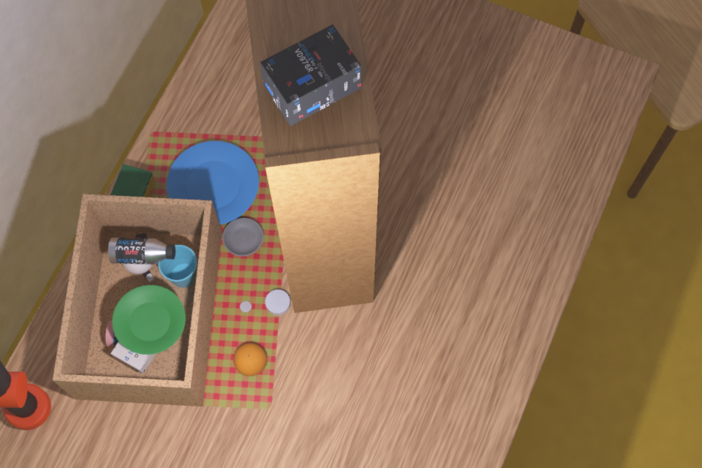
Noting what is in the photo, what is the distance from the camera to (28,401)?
2042 mm

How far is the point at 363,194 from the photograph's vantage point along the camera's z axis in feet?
5.44

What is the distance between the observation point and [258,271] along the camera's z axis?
2.23 metres

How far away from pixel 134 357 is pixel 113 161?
1.02 meters

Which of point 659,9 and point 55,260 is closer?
point 659,9

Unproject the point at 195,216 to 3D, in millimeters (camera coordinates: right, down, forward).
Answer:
(-317, -37, 2153)

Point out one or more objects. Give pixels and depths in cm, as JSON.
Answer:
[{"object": "bottle", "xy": [139, 251], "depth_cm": 210.9}, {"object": "plate", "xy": [148, 319], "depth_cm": 209.6}]

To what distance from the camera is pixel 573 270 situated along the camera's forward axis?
222.7cm

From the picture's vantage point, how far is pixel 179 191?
228.6 cm

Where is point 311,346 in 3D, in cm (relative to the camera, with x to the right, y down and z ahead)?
(-8.2, 23.1, 217.2)

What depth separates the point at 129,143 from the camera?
9.884ft

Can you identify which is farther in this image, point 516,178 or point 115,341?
point 516,178

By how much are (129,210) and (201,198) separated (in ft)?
0.63

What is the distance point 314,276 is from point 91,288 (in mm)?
495

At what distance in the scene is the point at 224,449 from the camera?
6.882 ft

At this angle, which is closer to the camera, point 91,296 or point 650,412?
point 91,296

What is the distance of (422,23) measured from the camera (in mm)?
2445

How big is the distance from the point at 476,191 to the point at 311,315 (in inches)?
17.79
